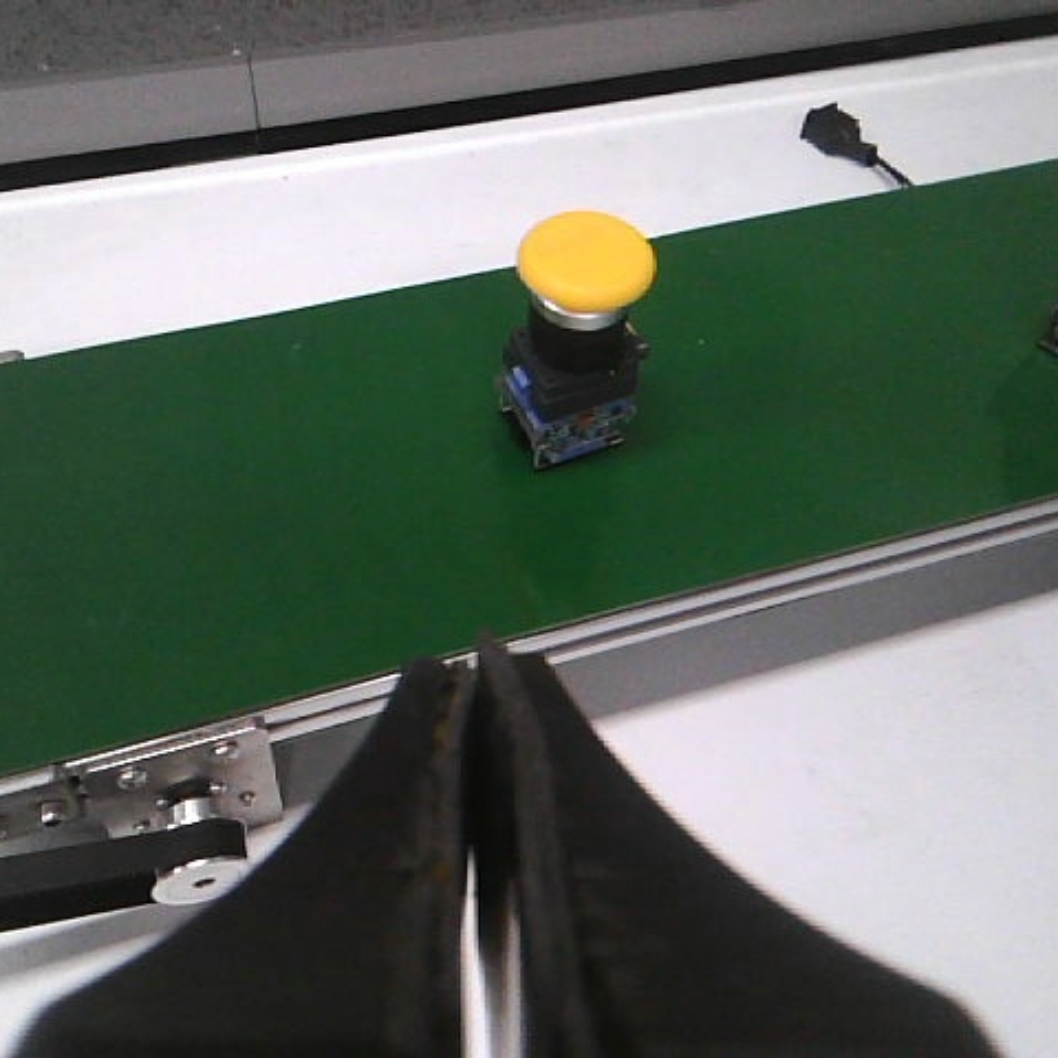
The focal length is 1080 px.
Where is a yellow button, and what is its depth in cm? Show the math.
Pixel: (587, 263)
Opposite edges: (519, 262), (655, 262)
Apparent size = 655 − 519 = 136 px
Physical size ≈ 3.6 cm
Depth = focal length × physical size ÷ apparent size = 1080 × 3.6 ÷ 136 = 28.6 cm
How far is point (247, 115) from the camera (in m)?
0.538
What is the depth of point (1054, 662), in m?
0.385
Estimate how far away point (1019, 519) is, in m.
0.345
